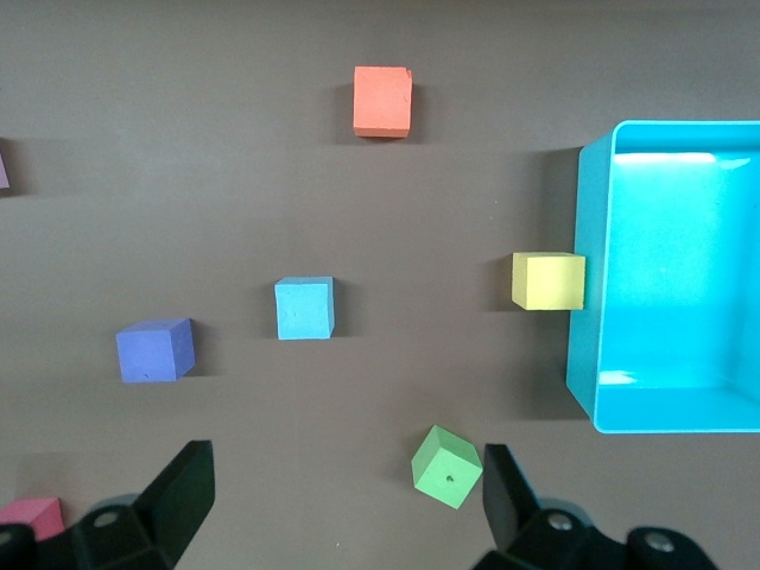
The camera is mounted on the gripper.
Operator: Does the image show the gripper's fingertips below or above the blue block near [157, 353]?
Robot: below
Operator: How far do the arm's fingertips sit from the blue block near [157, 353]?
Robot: 0.429 m
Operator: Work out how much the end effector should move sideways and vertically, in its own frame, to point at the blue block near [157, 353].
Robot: 0.241 m to the left, 0.056 m down
